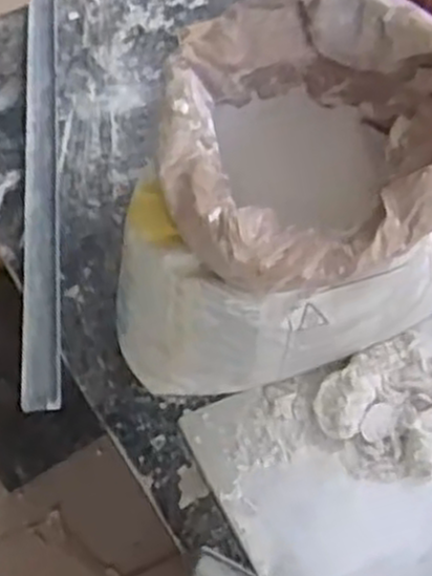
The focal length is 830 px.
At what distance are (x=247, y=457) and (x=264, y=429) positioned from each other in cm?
3.3

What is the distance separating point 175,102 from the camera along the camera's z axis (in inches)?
28.38

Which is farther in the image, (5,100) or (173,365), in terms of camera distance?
(5,100)

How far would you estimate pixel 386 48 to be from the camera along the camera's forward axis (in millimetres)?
690

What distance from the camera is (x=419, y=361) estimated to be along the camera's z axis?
2.695 ft

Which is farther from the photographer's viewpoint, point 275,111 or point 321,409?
point 275,111

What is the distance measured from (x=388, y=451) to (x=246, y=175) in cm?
33.6

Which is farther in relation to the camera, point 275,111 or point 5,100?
point 5,100

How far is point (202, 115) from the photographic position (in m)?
0.73

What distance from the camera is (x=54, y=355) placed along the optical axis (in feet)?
2.85

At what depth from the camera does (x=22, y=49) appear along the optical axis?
1135 millimetres

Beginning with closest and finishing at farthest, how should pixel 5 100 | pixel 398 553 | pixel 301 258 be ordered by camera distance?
pixel 301 258 → pixel 398 553 → pixel 5 100

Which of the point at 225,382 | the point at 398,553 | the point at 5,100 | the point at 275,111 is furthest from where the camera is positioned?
the point at 5,100

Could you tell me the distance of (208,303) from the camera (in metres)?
0.71

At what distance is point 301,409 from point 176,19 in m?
0.62

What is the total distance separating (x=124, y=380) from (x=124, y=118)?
383mm

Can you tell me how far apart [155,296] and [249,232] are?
0.432 feet

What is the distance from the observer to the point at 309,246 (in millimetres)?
638

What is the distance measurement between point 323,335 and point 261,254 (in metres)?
0.14

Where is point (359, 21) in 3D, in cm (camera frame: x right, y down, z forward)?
(11.4, -21.1, 69.7)

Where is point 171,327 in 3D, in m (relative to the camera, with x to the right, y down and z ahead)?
(-0.041, 0.037, 0.756)

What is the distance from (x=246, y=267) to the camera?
0.64 meters

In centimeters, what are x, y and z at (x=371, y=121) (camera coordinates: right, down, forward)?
(15.1, -16.1, 84.1)
